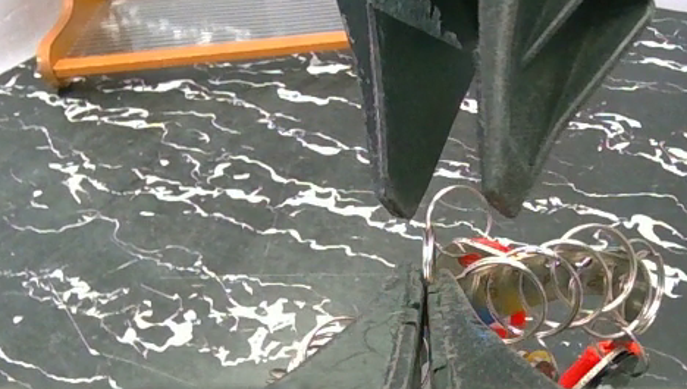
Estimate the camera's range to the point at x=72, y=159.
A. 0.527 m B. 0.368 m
A
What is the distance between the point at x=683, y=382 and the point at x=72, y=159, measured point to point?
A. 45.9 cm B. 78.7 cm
A
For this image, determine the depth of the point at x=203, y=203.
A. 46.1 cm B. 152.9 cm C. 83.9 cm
A
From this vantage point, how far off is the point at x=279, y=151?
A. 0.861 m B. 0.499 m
B
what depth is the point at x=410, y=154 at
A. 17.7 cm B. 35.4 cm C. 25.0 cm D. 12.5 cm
A
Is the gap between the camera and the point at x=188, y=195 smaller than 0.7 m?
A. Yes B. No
A
